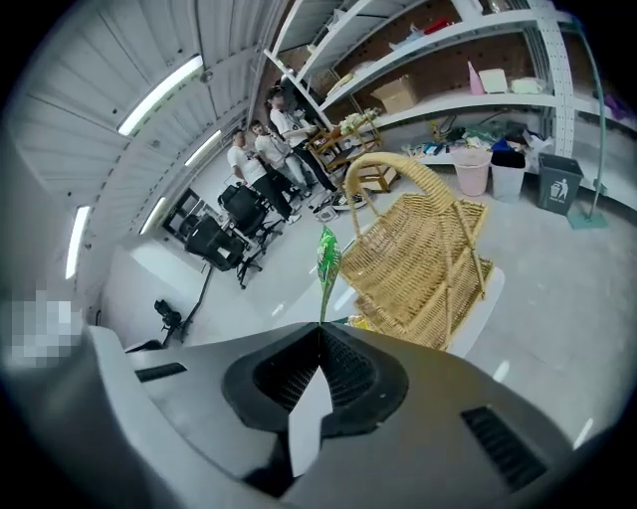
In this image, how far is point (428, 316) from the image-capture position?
0.262 metres

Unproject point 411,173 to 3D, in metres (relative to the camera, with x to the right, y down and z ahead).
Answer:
(0.066, -0.054, 0.092)

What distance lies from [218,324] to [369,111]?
3411 millimetres

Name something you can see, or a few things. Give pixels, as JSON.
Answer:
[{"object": "grey bin", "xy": [557, 184]}]

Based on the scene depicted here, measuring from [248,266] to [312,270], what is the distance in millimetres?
1300

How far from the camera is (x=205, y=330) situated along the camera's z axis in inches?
85.69

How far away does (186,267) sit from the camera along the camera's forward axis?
3.818 metres

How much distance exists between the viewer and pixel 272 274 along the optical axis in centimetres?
178.8

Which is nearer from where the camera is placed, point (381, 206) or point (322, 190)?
point (381, 206)

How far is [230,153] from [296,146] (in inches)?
39.19

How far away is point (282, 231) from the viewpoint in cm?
245.7

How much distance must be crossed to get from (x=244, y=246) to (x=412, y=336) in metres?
2.124

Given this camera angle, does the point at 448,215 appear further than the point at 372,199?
No

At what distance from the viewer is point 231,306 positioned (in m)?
2.025

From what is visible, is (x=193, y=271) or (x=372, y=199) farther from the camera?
(x=193, y=271)

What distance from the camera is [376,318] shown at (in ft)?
1.017

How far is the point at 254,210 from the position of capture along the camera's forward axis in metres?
2.510

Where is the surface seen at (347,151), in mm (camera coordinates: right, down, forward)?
(295, -1025, 1411)
